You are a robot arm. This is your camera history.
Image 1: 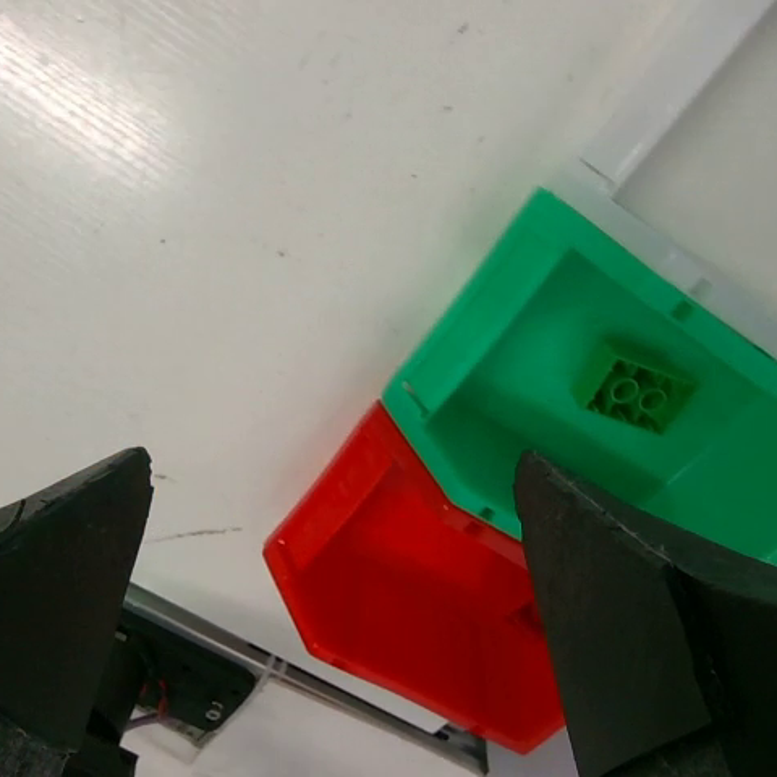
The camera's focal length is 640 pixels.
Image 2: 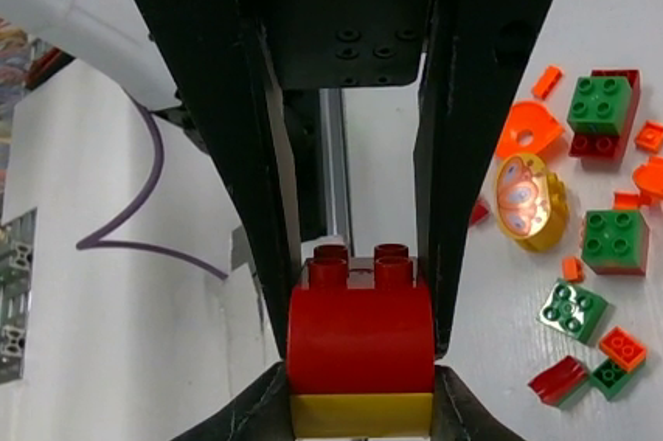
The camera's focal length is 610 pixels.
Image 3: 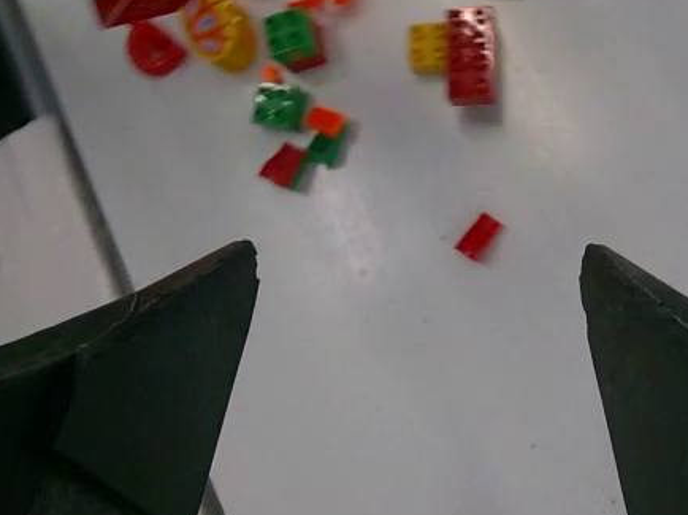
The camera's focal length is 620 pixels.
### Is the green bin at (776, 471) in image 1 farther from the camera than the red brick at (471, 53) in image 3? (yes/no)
No

